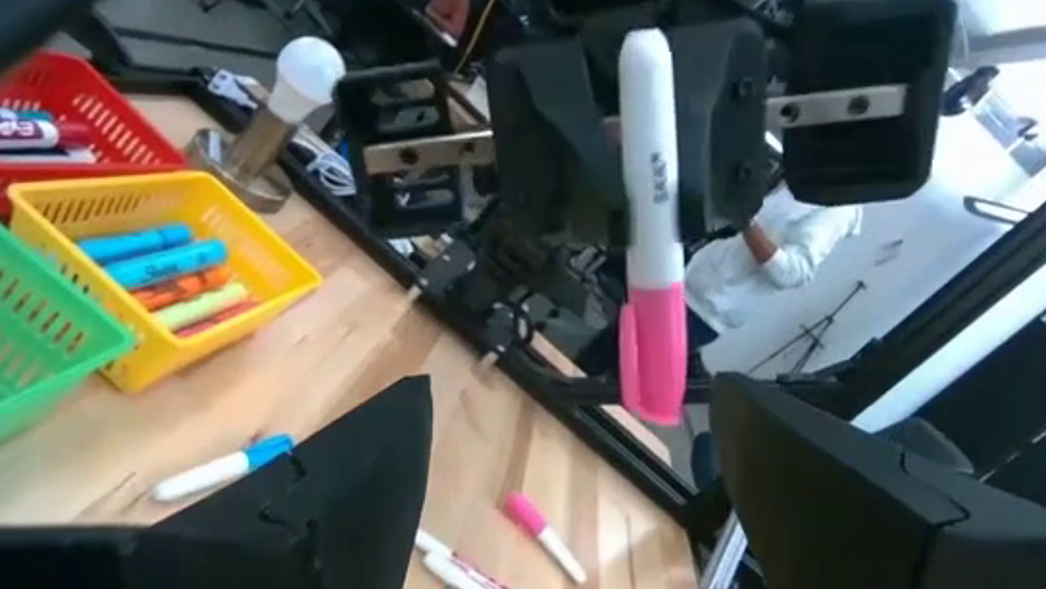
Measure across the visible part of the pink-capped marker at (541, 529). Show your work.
Physical span ≈ 8.3 cm
Edges: (509, 497), (583, 571)
Span in the image = √((583 - 509)² + (571 - 497)²) = 105 px
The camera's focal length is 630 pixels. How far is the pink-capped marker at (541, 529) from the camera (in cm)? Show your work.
Distance from the camera = focal length × physical span / span in the image = 630 × 8.3 / 105 = 49.8 cm
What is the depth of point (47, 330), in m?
0.272
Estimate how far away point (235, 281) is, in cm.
42.7
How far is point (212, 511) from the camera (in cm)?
6.1
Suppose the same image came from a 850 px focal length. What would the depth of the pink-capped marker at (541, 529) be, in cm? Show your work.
Distance from the camera = focal length × physical span / span in the image = 850 × 8.3 / 105 = 67.2 cm
